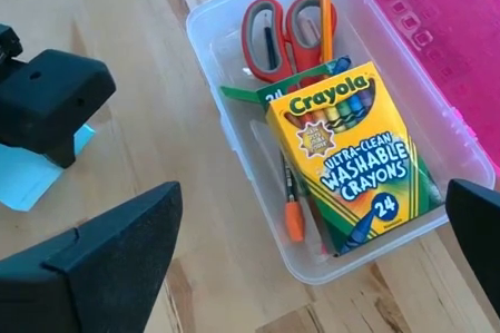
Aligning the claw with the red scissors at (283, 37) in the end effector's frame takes 1.1 centimetres left and 2.8 centimetres up.
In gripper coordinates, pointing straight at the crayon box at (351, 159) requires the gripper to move down.
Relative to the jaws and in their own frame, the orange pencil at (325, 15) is 2.0 centimetres right, 4.4 centimetres up and 18.7 centimetres forward.
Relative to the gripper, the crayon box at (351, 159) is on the right.
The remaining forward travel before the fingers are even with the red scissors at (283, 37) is 18.9 centimetres.
